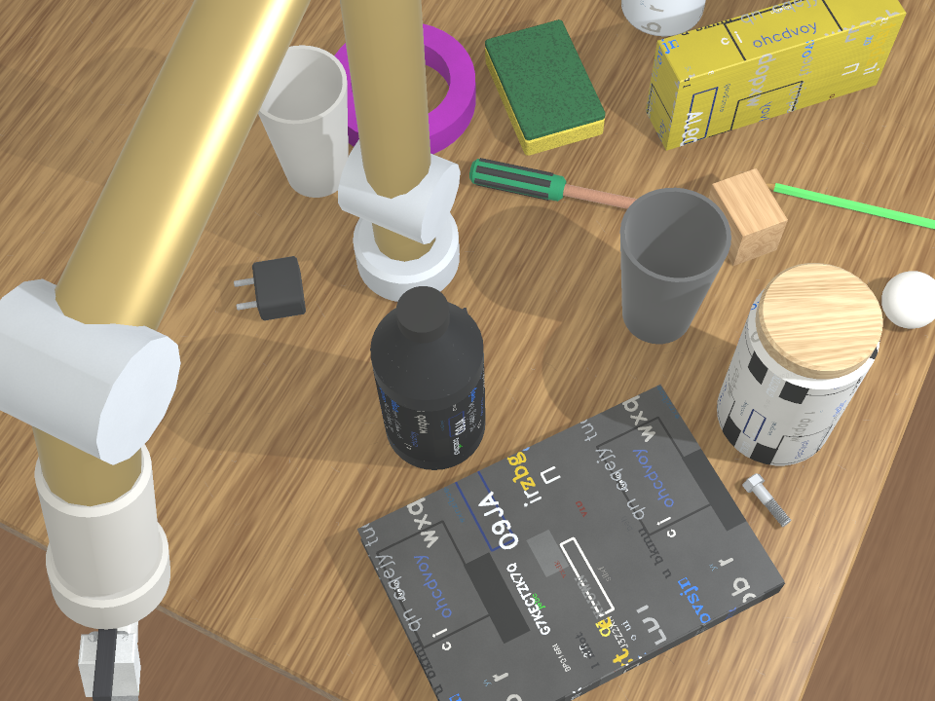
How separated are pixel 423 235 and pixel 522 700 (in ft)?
0.978

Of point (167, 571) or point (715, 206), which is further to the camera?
point (715, 206)

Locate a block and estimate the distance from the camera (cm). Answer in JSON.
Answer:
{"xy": [749, 215], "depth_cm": 89.3}

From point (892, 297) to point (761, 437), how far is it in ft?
0.489

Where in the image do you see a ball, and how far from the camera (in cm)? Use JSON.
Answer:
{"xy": [910, 299], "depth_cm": 86.7}

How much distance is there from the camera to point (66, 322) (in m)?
0.506

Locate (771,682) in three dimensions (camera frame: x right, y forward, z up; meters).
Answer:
(0.188, 0.791, -0.205)

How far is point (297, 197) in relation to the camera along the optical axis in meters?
0.958

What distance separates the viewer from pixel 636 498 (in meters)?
0.823

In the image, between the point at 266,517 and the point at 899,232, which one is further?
the point at 899,232

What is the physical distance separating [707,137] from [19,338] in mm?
611

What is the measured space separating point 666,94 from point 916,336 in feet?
0.806

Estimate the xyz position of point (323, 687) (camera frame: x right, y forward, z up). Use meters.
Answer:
(-0.089, 0.797, -0.210)

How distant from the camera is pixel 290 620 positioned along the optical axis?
0.815 metres

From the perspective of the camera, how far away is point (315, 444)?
34.20 inches

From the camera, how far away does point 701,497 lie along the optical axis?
0.823 meters

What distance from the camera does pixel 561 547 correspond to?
0.810 meters

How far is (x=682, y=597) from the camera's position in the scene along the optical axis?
2.605ft

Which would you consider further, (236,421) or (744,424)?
(236,421)
